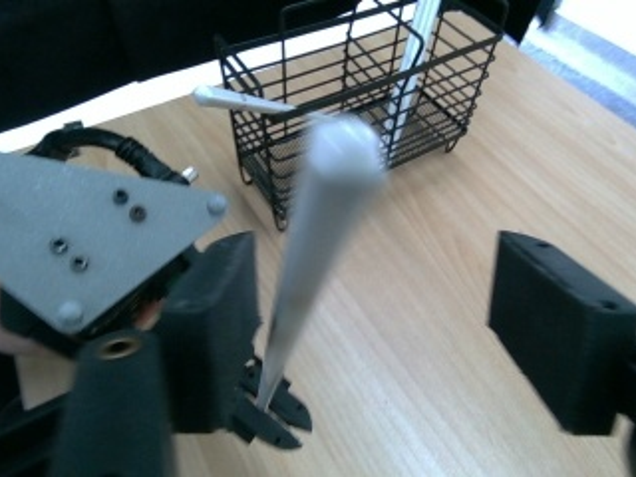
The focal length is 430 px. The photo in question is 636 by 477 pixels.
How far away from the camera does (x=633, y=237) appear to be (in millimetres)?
363

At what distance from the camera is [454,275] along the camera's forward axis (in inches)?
13.50

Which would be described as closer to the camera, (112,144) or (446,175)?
(112,144)

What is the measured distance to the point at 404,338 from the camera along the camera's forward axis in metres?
0.313

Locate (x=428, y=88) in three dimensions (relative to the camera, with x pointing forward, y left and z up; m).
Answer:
(0.477, -0.124, 0.168)

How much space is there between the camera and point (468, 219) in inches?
14.80

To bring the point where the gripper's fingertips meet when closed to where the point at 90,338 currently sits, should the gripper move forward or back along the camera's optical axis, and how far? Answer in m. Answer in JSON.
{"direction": "forward", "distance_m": 0.053}

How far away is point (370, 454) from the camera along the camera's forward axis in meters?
0.269

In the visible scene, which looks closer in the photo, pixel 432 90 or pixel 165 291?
pixel 165 291

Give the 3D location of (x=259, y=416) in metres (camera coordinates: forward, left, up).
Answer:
(0.184, 0.025, -0.075)

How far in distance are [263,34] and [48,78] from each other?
1.941 ft

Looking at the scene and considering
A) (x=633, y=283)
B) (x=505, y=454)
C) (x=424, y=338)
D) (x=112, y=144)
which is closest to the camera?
(x=112, y=144)

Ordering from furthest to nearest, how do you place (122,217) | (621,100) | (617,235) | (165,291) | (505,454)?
1. (621,100)
2. (617,235)
3. (505,454)
4. (165,291)
5. (122,217)

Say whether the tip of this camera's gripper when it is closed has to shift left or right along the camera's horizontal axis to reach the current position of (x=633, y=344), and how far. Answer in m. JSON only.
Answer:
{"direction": "right", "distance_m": 0.036}

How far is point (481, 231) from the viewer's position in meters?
0.368

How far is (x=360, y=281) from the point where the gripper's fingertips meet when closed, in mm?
232

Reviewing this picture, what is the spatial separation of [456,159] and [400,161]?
5.8 cm

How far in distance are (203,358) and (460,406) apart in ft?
0.853

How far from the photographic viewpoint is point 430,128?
0.432 meters

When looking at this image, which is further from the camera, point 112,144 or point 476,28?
point 476,28

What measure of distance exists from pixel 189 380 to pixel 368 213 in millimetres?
319

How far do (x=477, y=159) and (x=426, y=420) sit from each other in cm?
25.6

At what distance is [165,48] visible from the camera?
3.812 feet

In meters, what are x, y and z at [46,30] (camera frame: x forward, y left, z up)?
(0.975, 0.599, 0.460)

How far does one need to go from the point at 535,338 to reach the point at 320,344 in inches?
9.47

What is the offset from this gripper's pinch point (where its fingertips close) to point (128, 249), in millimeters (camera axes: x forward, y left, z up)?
(23, 72, 3)

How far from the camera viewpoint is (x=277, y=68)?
1.666 feet
